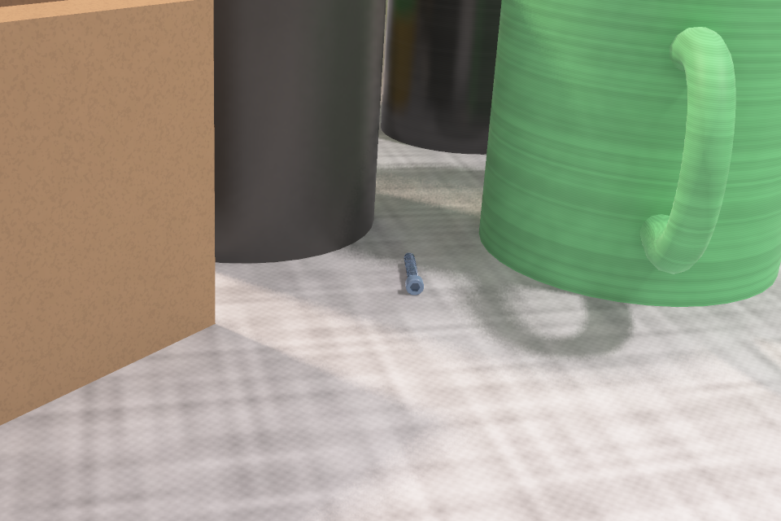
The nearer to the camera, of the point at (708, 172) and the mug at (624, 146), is the point at (708, 172).
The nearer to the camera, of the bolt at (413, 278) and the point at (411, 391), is the point at (411, 391).
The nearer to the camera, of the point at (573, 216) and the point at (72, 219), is the point at (72, 219).
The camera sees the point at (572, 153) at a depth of 26 cm.
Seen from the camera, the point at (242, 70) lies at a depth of 25 cm.
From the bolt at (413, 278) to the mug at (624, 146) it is 6 cm.
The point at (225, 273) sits 27 cm from the camera.
